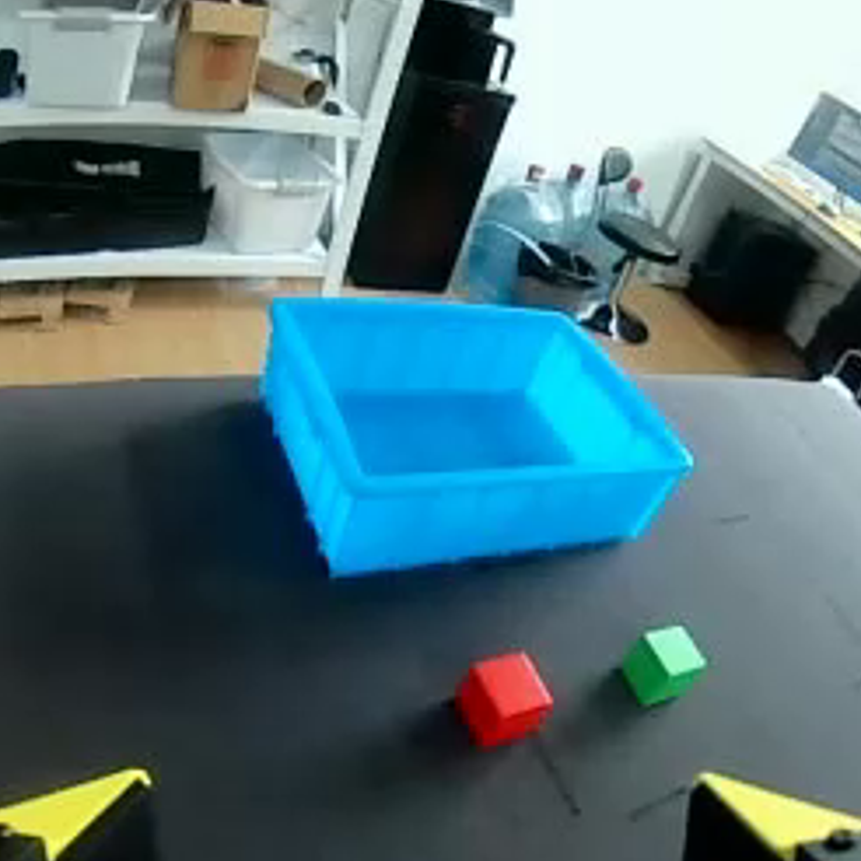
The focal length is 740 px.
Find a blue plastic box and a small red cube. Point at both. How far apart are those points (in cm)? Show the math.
Blue plastic box: pixel (442, 428), depth ≈ 49.1 cm
Small red cube: pixel (505, 701), depth ≈ 31.6 cm
Offset across the image ≈ 14.2 cm
Depth offset = 49.1 - 31.6 = 17.5 cm
Total distance = √(offset across the image² + depth offset²) = √(14.2² + 17.5²) = 22.5 cm
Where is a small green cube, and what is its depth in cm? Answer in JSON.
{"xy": [659, 666], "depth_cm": 36.4}
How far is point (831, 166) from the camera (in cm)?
222.5
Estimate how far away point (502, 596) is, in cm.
40.2
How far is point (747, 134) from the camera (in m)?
2.393
